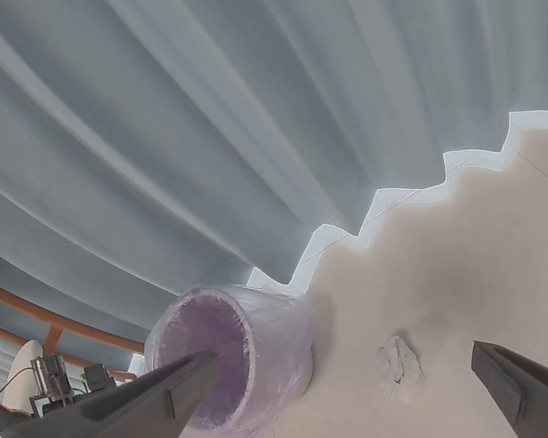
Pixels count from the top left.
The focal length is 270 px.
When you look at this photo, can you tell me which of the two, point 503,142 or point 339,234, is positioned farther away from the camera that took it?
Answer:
Point 339,234
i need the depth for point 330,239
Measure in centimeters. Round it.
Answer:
71 cm
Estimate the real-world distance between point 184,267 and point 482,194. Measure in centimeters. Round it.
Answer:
70 cm
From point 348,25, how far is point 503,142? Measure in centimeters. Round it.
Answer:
45 cm
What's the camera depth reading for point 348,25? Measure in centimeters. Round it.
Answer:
34 cm
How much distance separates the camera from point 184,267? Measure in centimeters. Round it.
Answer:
65 cm
